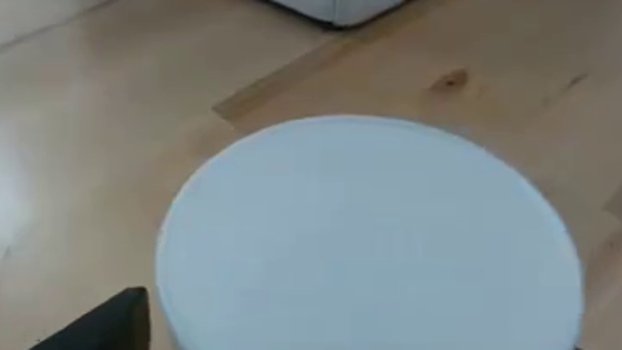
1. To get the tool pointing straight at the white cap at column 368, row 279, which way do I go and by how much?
0.5 cm right and 2.5 cm up
